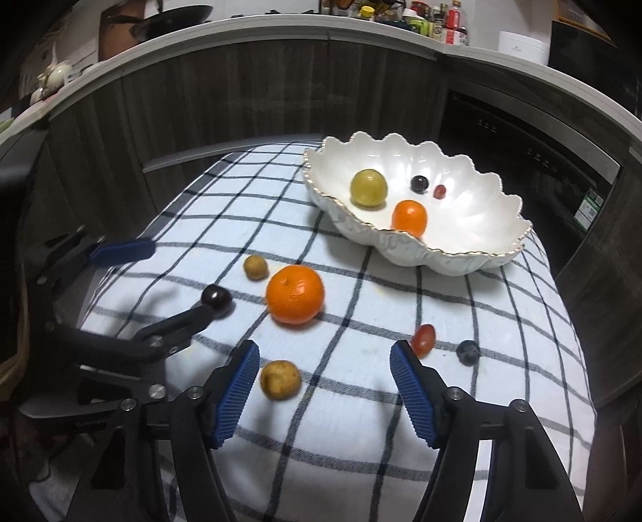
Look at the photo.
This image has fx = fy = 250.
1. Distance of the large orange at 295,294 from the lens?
From the viewpoint of this photo, the large orange at 295,294 is 6.9 inches away.
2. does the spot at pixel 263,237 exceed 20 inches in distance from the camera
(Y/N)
N
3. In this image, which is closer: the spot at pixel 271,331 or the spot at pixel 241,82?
In the depth comparison of the spot at pixel 271,331 and the spot at pixel 241,82, the closer one is the spot at pixel 271,331.
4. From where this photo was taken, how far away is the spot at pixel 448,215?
The camera depth at the spot at pixel 448,215 is 12.3 inches.
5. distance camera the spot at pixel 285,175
The distance from the camera to the spot at pixel 285,175 is 14.3 inches.
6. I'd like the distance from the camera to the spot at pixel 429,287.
From the lens, the spot at pixel 429,287 is about 9.1 inches away.
